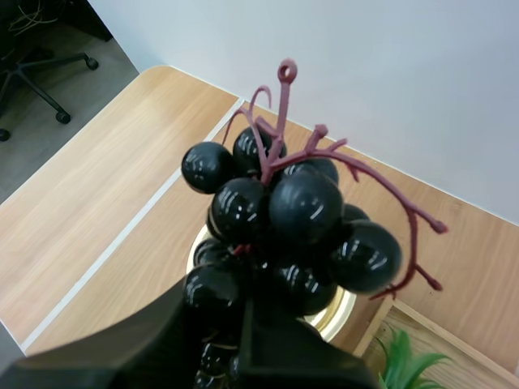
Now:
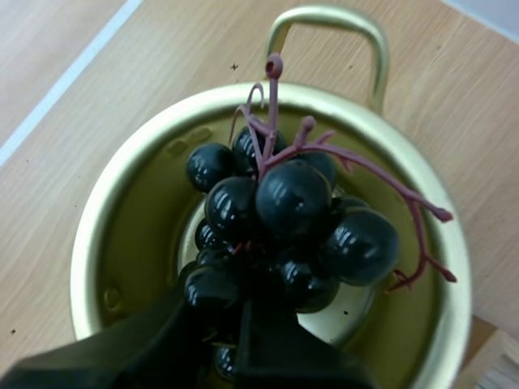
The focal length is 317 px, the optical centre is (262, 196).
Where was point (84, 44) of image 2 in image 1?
[167, 178]
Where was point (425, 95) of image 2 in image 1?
[346, 191]
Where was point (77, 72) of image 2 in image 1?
[163, 193]
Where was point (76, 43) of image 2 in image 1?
[162, 178]
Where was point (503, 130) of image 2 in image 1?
[384, 205]
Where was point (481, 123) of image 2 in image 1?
[374, 202]
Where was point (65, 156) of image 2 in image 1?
[157, 237]
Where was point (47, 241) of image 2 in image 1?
[147, 286]
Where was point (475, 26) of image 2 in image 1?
[365, 159]
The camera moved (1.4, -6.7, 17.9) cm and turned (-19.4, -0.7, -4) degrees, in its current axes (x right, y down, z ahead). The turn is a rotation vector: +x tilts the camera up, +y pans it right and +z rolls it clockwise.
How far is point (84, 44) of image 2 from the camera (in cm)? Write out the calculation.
Match in image 1: (167, 178)
Lens distortion: small
With the camera's turn undone = (167, 178) rotated by (19.4, 0.7, 4) degrees = (169, 57)
Shift in x = 169 - 84 = 85 px
Pixels from centre = 169 - 262 = -93 px
Depth = (focal length × move right - pixels from centre × move ahead) / shift = (317 × 1.4 - (-93) × 17.9) / 85 = (443.8 - (-1664.7)) / 85 = 2108.5 / 85 = 24.8 cm
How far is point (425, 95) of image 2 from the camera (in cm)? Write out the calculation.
Match in image 1: (346, 191)
Lens distortion: small
With the camera's turn undone = (346, 191) rotated by (19.4, 0.7, 4) degrees = (360, 85)
Shift in x = 360 - 425 = -65 px
Pixels from centre = 360 - 262 = 98 px
Depth = (focal length × move right - pixels from centre × move ahead) / shift = (317 × 1.4 - 98 × 17.9) / (-65) = (443.8 - 1754.2) / (-65) = -1310.4 / (-65) = 20.2 cm
